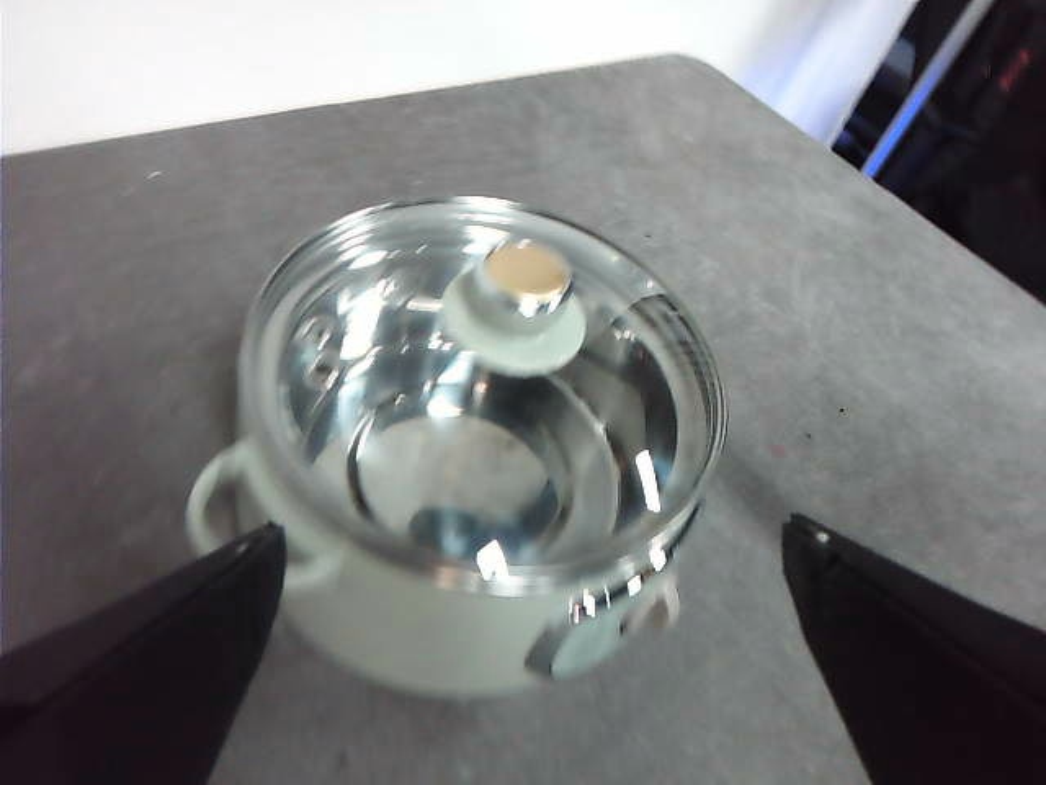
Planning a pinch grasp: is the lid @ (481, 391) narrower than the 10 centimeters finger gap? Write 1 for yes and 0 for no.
0
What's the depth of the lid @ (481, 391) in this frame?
49.7 centimeters.
